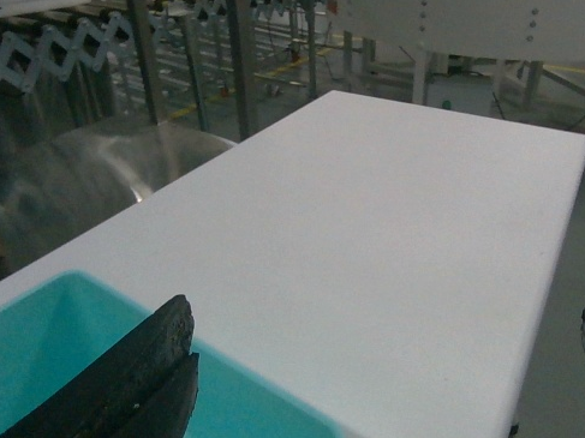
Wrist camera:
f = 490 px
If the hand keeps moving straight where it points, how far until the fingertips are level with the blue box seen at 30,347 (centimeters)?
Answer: 15.3 cm
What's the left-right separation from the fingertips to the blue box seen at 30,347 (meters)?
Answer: 0.223 m left
